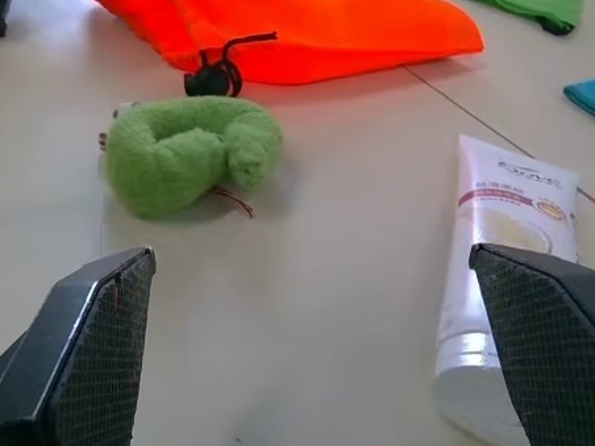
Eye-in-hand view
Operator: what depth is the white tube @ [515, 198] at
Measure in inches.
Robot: 8.8
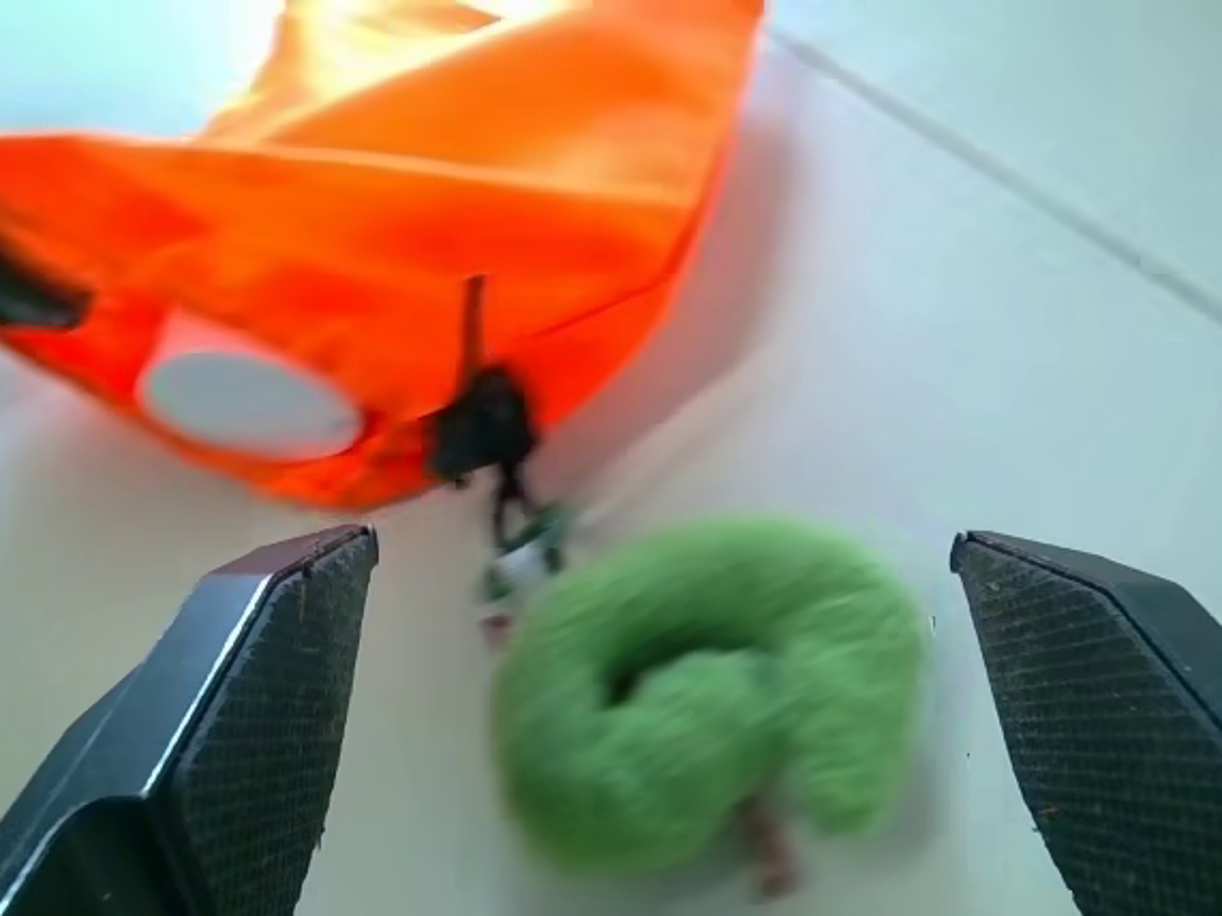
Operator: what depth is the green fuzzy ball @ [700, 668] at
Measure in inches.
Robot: 5.1
